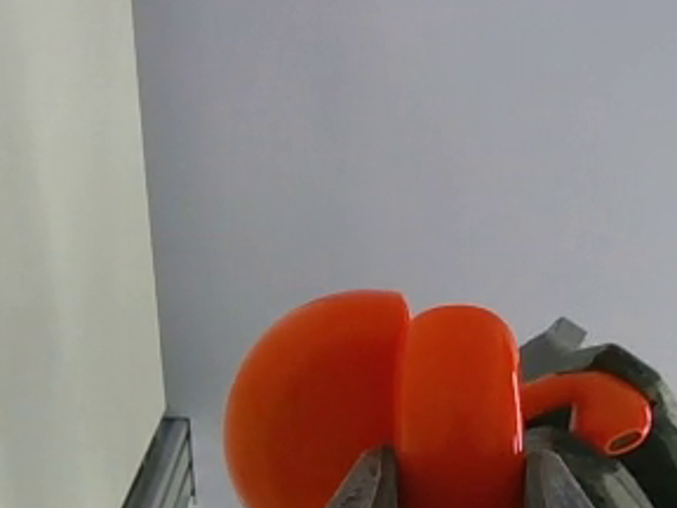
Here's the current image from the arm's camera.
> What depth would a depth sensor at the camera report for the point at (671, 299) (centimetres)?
78.9
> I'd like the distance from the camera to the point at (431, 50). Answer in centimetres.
73.6
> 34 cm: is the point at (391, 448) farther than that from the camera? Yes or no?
No.
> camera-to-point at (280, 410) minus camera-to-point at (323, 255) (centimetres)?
-63.6
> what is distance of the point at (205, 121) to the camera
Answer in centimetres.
75.8
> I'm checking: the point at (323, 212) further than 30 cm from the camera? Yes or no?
Yes.
